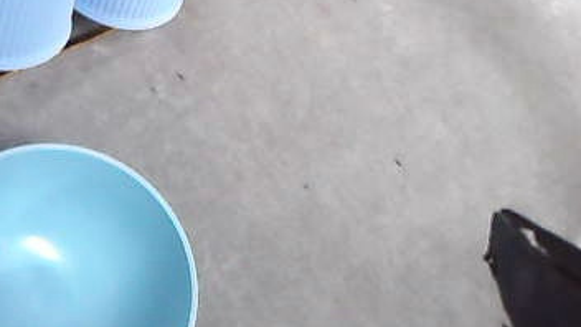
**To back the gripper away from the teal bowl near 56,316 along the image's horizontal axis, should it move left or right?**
Right

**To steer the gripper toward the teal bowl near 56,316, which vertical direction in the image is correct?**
Down

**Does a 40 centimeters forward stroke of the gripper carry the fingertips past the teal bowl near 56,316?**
Yes

